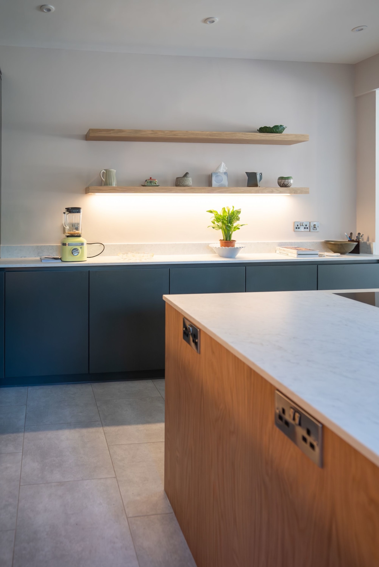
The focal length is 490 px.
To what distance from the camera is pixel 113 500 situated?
2035 mm

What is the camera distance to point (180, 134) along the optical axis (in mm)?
3793

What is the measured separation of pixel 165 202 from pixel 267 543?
328cm

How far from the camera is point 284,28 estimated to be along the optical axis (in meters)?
3.54

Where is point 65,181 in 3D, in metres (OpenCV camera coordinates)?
(-0.99, -0.81, 3.88)

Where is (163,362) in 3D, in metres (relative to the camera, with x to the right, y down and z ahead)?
(-0.20, 0.59, 3.65)

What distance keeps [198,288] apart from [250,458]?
251 cm

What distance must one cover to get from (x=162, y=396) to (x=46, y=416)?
765 mm

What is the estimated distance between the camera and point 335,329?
1403 mm

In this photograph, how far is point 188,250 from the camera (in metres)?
4.16

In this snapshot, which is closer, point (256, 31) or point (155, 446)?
point (155, 446)

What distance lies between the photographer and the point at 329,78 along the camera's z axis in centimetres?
435

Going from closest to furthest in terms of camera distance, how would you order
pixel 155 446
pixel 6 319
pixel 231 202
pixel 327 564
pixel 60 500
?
1. pixel 327 564
2. pixel 60 500
3. pixel 155 446
4. pixel 6 319
5. pixel 231 202

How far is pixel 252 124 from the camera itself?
4203 millimetres

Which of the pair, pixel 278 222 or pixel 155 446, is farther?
pixel 278 222

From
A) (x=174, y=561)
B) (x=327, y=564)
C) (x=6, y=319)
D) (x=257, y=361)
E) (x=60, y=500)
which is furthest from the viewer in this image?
(x=6, y=319)

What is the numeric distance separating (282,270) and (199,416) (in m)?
2.35

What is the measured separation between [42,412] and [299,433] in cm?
240

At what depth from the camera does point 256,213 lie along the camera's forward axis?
4.30 metres

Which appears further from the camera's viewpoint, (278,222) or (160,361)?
(278,222)

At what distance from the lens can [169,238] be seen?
4.13m

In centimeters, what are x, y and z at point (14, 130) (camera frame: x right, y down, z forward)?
(-136, -118, 377)

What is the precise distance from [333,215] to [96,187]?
217 centimetres
